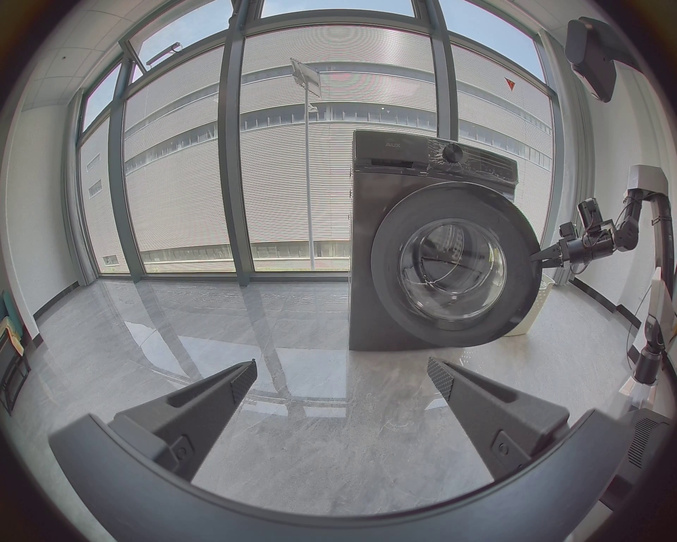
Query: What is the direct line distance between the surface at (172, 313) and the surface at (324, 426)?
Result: 1209 mm.
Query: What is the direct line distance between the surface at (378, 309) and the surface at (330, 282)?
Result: 760 mm.
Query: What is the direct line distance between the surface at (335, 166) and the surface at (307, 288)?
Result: 870 mm.
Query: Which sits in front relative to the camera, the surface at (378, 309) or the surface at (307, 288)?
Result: The surface at (378, 309).
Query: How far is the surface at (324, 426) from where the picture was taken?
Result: 480 mm.
